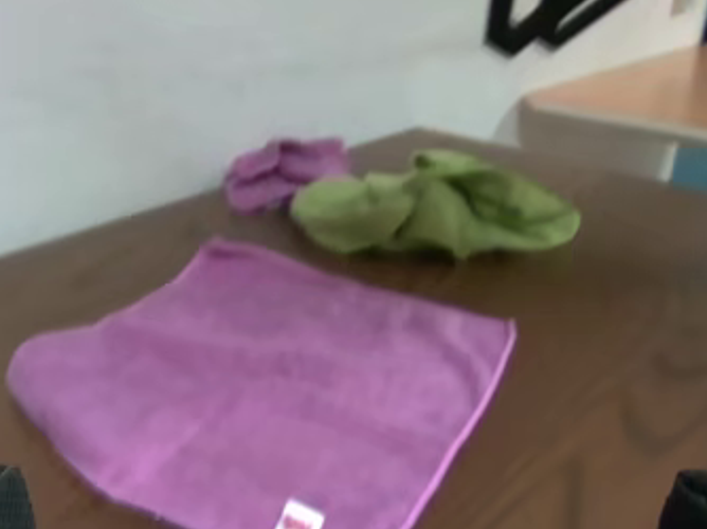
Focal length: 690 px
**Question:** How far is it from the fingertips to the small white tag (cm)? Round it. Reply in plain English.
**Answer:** roughly 29 centimetres

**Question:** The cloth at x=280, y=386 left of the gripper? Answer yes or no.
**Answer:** Yes

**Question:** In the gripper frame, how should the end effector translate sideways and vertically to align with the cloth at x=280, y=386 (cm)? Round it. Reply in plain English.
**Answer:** Move 4 centimetres left and 21 centimetres down.

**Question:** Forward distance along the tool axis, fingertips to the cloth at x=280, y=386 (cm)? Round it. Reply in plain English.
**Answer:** Roughly 31 centimetres ahead of the tips.

